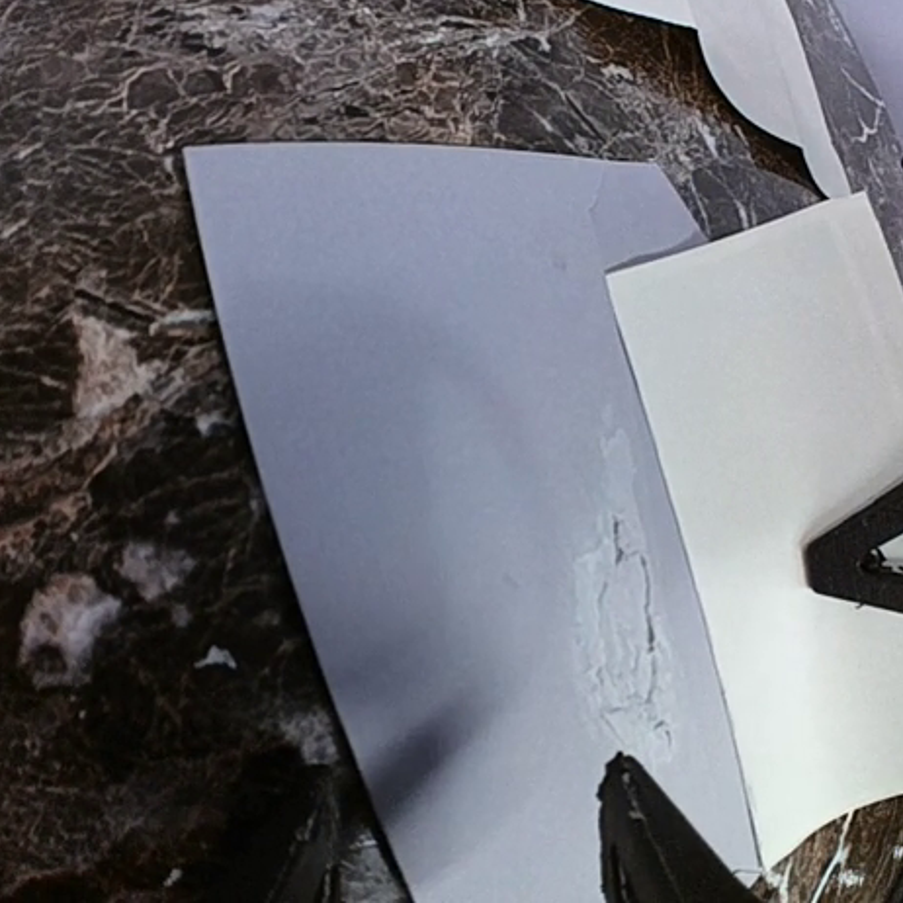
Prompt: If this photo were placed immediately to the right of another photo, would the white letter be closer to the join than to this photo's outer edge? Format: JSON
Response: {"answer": "no"}

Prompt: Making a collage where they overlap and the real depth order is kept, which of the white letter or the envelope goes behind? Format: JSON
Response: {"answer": "the white letter"}

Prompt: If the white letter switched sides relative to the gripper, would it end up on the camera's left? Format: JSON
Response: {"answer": "yes"}

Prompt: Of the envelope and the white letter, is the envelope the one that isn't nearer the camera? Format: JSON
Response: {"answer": "no"}

